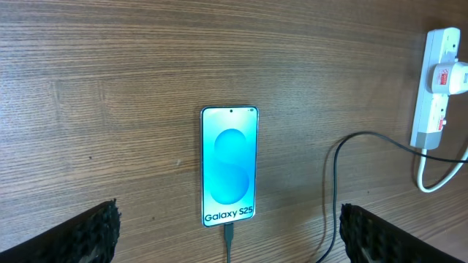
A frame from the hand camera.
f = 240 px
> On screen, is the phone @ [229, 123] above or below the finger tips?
above
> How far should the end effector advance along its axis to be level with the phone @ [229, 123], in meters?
0.180 m
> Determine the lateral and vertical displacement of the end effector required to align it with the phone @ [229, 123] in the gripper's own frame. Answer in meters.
left by 0.005 m, down by 0.038 m
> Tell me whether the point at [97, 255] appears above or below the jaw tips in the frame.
below
